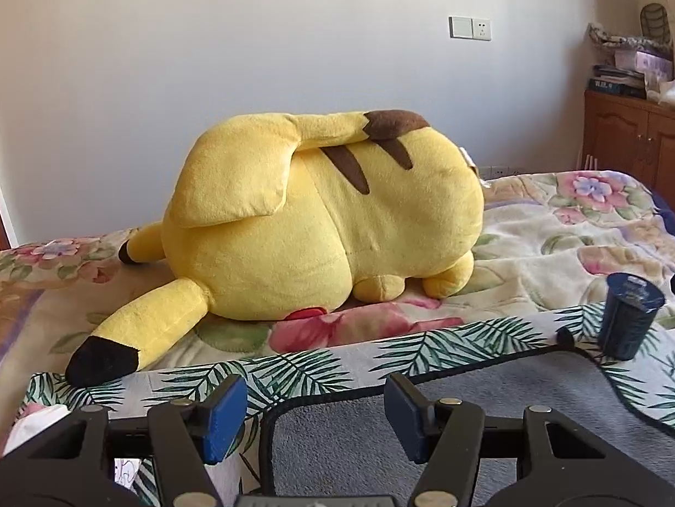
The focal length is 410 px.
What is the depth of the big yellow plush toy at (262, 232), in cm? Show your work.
Real size ≈ 21.2 cm
Endpoints: (234, 117), (284, 320)
Apparent size = √((284 − 234)² + (320 − 117)²) = 209 px
Distance from the camera = focal length × real size ÷ apparent size = 410 × 21.2 ÷ 209 = 41.6 cm
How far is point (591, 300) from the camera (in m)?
0.400
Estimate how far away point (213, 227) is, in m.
0.366
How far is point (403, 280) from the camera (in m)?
0.450
